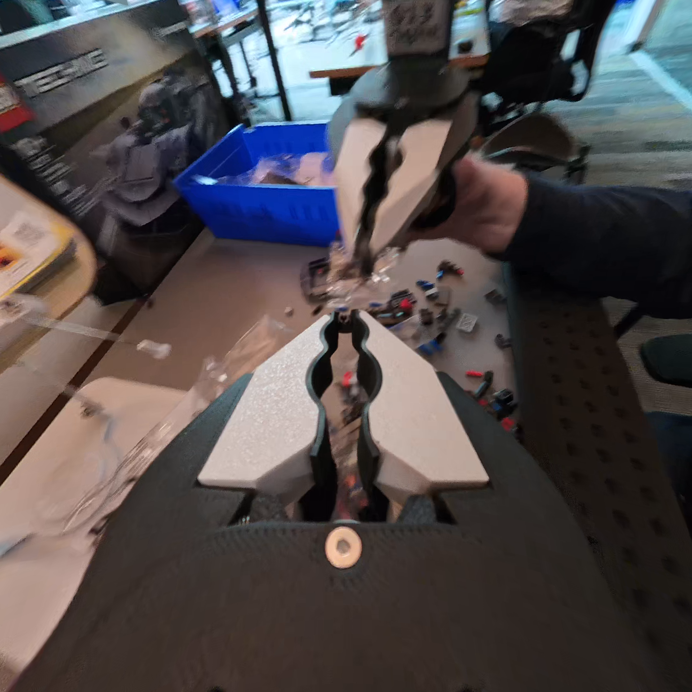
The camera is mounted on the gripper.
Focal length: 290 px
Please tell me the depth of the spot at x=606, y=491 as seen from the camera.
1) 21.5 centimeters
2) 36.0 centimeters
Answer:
1
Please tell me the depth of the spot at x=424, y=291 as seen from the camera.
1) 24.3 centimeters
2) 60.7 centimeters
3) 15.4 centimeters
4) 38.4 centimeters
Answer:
4
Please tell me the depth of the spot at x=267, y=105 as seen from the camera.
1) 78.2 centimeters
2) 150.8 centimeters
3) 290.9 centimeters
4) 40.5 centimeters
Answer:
3
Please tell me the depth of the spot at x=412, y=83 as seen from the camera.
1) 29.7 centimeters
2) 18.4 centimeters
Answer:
2
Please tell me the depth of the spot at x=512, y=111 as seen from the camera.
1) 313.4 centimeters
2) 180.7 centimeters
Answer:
2
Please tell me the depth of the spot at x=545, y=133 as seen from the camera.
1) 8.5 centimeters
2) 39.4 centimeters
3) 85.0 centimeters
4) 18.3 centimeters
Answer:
2
